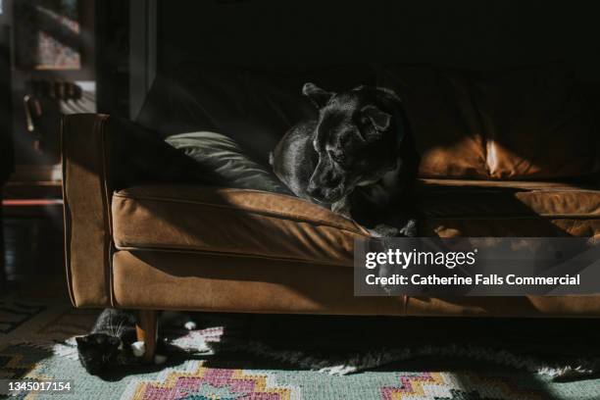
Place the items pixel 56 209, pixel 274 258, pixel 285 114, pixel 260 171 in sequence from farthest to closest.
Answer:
1. pixel 56 209
2. pixel 285 114
3. pixel 260 171
4. pixel 274 258

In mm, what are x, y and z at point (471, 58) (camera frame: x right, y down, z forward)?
(919, -761, 2844)

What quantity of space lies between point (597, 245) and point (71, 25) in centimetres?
576

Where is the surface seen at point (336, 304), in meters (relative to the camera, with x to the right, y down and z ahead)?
(0.11, 0.31, 1.56)

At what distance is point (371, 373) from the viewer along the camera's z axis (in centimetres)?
158

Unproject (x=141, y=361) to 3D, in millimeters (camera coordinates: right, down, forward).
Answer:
(-470, 478, 1571)

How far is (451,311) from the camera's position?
1.58 m

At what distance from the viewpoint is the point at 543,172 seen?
2271 millimetres

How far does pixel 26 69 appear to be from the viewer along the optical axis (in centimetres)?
579

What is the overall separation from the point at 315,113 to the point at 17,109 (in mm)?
4690

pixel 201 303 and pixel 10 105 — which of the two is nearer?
pixel 201 303

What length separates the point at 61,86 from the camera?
5.71 metres

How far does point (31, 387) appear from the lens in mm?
1387

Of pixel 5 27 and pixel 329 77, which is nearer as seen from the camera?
pixel 329 77

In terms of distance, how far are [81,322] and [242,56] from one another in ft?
5.34

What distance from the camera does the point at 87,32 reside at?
5.77m

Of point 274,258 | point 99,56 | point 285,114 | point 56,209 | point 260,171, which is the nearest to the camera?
point 274,258

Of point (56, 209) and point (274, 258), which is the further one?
point (56, 209)

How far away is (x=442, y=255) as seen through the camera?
1.55 m

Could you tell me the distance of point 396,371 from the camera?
1.59 meters

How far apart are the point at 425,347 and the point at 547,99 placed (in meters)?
1.29

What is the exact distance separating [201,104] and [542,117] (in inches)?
58.7

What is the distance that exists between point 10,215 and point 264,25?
261cm
